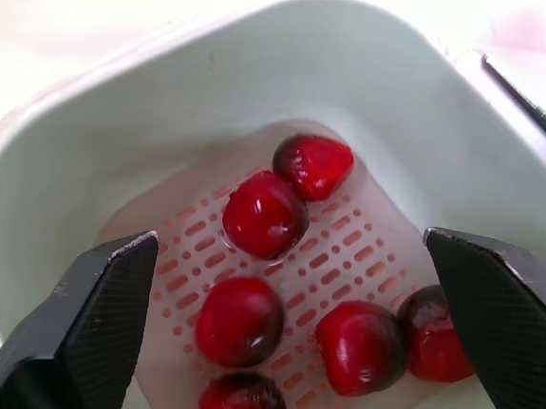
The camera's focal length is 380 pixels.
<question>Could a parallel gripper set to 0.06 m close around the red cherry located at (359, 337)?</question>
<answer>yes</answer>
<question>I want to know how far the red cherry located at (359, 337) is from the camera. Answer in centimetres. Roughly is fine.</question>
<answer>12</answer>
